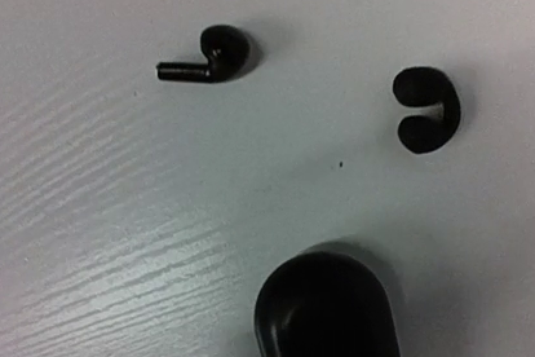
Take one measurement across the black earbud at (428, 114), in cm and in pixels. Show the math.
Real span ≈ 2.6 cm
Edges: (423, 67), (433, 151)
Span in the image = sqrt((433 - 423)^2 + (151 - 67)^2) = 85 px
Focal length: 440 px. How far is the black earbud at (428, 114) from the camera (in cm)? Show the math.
Depth = focal length * real span / span in the image = 440 * 2.6 / 85 = 13.5 cm
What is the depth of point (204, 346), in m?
0.138
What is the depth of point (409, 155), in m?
0.138
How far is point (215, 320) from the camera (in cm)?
13.8
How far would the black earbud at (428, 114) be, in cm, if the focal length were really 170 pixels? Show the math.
Depth = focal length * real span / span in the image = 170 * 2.6 / 85 = 5.2 cm
